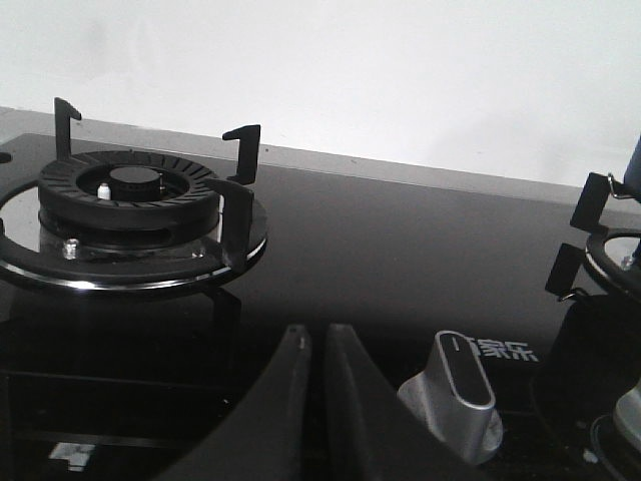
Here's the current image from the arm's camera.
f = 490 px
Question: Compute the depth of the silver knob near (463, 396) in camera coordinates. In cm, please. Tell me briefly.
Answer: Looking through the camera, the silver knob near (463, 396) is about 17.3 cm away.

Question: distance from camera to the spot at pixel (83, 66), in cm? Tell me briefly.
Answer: From the lens, the spot at pixel (83, 66) is about 54.5 cm away.

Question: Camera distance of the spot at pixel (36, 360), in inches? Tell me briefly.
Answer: Measured from the camera, the spot at pixel (36, 360) is 8.3 in away.

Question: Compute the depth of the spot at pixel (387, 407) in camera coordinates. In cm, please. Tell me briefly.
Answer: From the viewpoint of this photo, the spot at pixel (387, 407) is 7.9 cm away.

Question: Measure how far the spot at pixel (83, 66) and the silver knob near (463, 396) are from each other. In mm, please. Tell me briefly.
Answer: The spot at pixel (83, 66) and the silver knob near (463, 396) are 535 mm apart.

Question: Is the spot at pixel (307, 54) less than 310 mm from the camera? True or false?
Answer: false

